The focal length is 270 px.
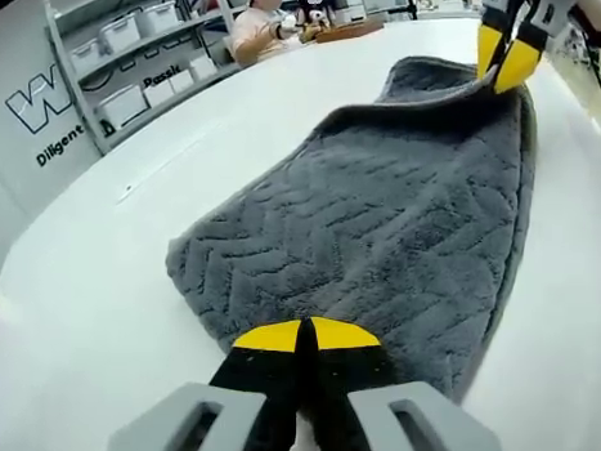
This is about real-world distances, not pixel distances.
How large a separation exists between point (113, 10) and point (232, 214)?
2.90 meters

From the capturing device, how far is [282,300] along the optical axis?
0.429ft

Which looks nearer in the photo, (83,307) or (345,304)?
(345,304)

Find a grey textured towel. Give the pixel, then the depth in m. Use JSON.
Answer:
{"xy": [388, 214], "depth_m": 0.148}

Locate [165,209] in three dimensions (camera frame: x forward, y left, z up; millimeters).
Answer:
(277, 151, 15)

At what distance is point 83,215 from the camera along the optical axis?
0.38m

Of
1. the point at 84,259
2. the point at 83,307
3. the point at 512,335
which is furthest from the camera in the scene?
the point at 84,259

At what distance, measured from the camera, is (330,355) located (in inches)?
3.17

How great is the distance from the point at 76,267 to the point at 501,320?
40.6 centimetres

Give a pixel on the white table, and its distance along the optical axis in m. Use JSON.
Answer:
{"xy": [104, 278], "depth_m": 0.216}

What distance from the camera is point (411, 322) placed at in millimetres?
102

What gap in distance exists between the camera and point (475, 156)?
5.51 inches

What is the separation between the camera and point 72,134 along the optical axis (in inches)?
66.52

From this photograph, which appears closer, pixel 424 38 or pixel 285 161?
pixel 285 161

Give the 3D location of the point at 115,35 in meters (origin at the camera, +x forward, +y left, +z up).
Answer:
(1.265, 1.378, 1.342)

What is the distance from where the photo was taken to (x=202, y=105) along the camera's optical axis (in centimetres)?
71.0

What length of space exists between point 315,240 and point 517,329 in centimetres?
11.9

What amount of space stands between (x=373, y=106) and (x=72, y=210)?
0.61 m

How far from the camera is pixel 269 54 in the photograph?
4.319 ft
